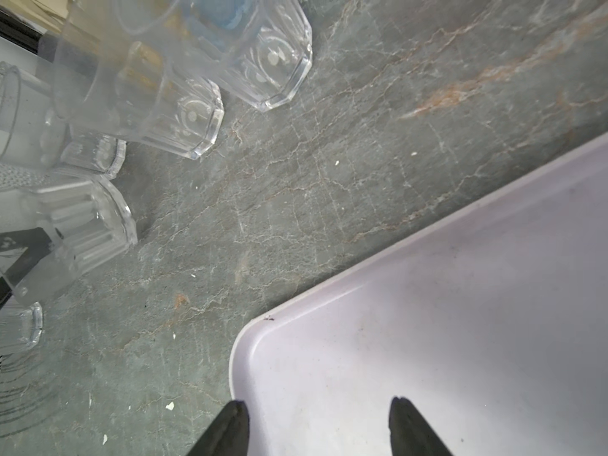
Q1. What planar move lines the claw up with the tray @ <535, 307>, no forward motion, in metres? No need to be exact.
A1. right: 0.09 and up: 0.01

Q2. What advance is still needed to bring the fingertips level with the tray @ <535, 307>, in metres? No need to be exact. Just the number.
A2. 0.03

